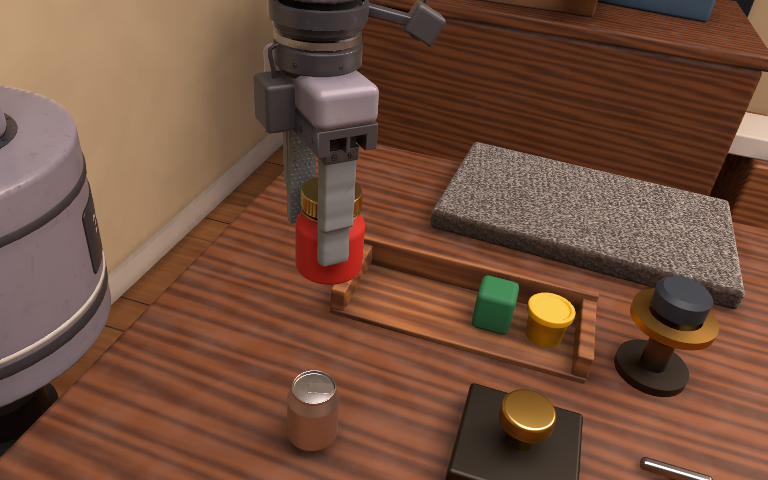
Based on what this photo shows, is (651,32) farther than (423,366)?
Yes

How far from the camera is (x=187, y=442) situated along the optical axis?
67.1 cm

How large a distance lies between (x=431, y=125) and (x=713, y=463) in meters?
1.43

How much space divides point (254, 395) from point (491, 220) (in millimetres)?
484

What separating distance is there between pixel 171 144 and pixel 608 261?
164.0cm

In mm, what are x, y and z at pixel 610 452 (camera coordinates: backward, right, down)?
(-708, 253, 237)

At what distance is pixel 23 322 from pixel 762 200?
2.04 m

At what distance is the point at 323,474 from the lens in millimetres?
654

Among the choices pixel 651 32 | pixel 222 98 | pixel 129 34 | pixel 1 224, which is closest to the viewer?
pixel 1 224

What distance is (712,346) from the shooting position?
2.856ft

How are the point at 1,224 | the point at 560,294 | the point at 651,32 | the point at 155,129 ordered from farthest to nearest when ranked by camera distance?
the point at 155,129
the point at 651,32
the point at 560,294
the point at 1,224

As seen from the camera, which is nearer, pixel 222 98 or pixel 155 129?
pixel 155 129

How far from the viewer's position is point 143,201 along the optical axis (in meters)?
2.08

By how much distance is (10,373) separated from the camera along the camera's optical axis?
0.70 meters

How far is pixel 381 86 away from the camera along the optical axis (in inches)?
77.54

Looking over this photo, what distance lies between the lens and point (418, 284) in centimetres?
91.1

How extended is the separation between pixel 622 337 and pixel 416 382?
307mm

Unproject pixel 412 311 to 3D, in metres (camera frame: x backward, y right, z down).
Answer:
(-0.861, 0.039, 0.097)

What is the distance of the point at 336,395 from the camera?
648mm

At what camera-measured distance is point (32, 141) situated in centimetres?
69.6

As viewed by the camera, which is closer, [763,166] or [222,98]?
[763,166]

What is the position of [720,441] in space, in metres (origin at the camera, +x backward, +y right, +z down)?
(-0.735, 0.389, 0.233)

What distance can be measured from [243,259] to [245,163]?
1.84 m
